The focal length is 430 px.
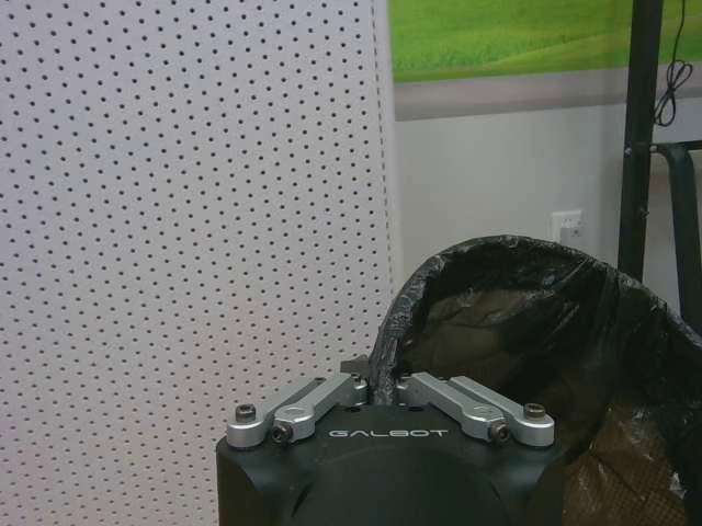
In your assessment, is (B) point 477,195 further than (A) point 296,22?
Yes

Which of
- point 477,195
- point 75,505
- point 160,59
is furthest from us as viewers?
point 477,195

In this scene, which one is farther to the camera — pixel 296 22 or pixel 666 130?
pixel 666 130

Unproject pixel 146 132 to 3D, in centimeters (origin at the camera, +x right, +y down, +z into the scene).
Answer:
(-21.7, -14.6, 45.2)

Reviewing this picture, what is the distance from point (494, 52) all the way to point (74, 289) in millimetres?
988

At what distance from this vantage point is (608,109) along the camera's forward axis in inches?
42.24

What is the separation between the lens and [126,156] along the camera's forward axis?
45.4 centimetres

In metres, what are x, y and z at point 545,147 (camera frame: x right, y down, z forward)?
(0.482, -0.309, 1.074)

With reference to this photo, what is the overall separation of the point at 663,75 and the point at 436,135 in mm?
600

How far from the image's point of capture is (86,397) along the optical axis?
19.94 inches

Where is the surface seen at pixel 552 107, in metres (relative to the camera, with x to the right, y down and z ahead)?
(0.490, -0.401, 1.053)

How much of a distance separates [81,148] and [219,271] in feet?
0.621

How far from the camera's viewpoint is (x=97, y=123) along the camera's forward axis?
444 mm

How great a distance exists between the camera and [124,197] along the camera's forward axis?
46.3 centimetres

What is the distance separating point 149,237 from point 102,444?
0.863 feet

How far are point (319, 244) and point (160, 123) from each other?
0.213 meters

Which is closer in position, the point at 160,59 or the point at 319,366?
the point at 160,59

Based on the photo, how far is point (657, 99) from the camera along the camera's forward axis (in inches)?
42.74

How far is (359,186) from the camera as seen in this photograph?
498 millimetres

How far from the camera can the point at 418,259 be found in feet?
3.571

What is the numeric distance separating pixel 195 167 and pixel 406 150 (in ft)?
2.168

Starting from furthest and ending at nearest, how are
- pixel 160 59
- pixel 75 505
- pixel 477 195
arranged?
1. pixel 477 195
2. pixel 75 505
3. pixel 160 59

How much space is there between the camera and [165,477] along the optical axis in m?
0.540
